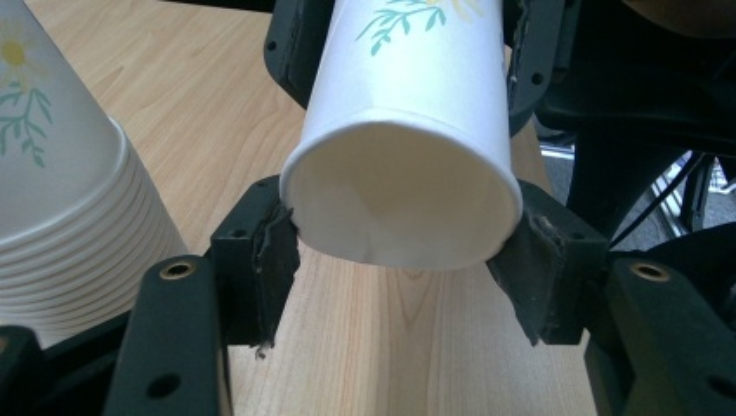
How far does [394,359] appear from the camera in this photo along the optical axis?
0.191 meters

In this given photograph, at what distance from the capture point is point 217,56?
1.223 ft

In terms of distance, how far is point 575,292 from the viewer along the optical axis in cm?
7.2

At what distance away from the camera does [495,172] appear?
0.076m

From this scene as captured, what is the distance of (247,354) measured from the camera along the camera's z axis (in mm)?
188

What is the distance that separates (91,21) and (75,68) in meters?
0.097

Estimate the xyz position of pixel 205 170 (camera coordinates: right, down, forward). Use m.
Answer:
(-0.116, -0.027, 0.269)

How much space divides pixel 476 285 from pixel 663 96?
0.260 metres

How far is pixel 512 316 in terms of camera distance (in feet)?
0.690

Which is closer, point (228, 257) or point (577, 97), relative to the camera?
point (228, 257)

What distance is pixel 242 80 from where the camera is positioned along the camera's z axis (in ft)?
1.143

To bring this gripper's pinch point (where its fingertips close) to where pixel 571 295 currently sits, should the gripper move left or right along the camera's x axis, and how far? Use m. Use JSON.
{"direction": "right", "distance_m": 0.030}

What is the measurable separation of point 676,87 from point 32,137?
44.1 centimetres

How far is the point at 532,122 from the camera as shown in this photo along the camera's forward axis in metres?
0.328

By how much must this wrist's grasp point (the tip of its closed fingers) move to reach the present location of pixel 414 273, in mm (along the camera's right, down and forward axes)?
(18, 31, 112)

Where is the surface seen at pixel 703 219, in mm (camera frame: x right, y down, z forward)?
(949, 31, 1056)

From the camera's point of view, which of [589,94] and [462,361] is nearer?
[462,361]

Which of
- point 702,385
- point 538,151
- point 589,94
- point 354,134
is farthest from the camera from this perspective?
point 589,94

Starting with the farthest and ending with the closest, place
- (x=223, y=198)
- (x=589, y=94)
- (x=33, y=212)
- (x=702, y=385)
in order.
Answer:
(x=589, y=94)
(x=223, y=198)
(x=33, y=212)
(x=702, y=385)

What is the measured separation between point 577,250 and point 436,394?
0.455 feet

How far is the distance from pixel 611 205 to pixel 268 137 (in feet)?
1.177

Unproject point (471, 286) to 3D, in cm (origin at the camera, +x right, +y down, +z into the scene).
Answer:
(6.1, 4.6, 22.1)

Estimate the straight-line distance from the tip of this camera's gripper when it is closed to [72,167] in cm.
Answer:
10.2

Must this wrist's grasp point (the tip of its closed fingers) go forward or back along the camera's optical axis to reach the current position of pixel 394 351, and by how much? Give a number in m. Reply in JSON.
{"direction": "forward", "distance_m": 0.080}

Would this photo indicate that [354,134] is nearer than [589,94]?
Yes

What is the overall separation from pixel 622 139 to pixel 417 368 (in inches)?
11.04

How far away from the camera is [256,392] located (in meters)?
0.177
